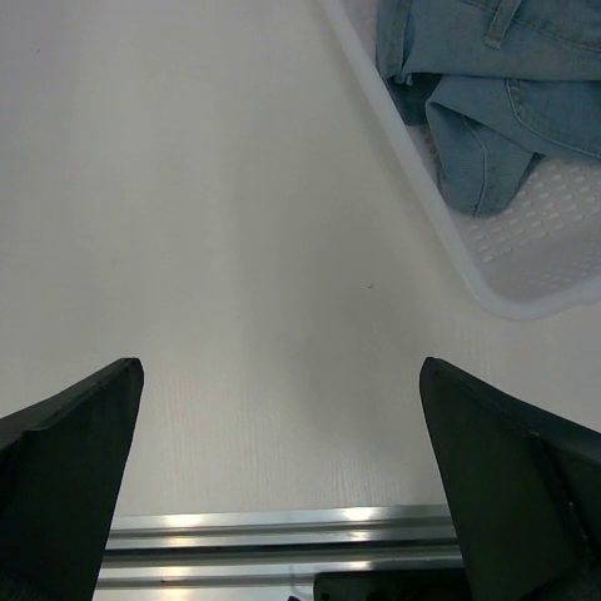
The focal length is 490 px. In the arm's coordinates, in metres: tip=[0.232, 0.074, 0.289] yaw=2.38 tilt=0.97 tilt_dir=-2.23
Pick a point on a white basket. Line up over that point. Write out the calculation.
White basket: at (587, 232)
Spot straight below the gripper: (331, 356)
Error right in the picture ≈ 0.211 m
Error up in the picture ≈ 0.100 m
Picture right, in the arm's axes = (cos(yaw), sin(yaw)) = (cos(2.38), sin(2.38)) = (-0.724, 0.690)
Picture up, in the arm's axes = (-sin(yaw), cos(yaw)) = (-0.690, -0.724)
Move = error right × picture right + error up × picture up = 0.211 × (-0.724, 0.690) + 0.100 × (-0.690, -0.724) = (-0.222, 0.073) m
Target = tip + move = (0.232, 0.074) + (-0.222, 0.073) = (0.010, 0.147) m
Distance to move = √((-0.222)² + 0.073²) = 0.234 m
Lined up to begin with (within 0.02 m)? 0.234 ≥ 0.02, so no
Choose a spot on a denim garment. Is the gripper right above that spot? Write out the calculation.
Denim garment: at (515, 82)
Spot straight below the gripper: (331, 356)
Error right in the picture ≈ 0.141 m
Error up in the picture ≈ 0.200 m
Picture right, in the arm's axes = (cos(yaw), sin(yaw)) = (cos(2.38), sin(2.38)) = (-0.724, 0.690)
Picture up, in the arm's axes = (-sin(yaw), cos(yaw)) = (-0.690, -0.724)
Move = error right × picture right + error up × picture up = 0.141 × (-0.724, 0.690) + 0.200 × (-0.690, -0.724) = (-0.240, -0.048) m
Target = tip + move = (0.232, 0.074) + (-0.240, -0.048) = (-0.008, 0.026) m
Distance to move = √((-0.240)² + (-0.048)²) = 0.245 m
Lined up (within 0.02 m)? 0.245 ≥ 0.02, so no
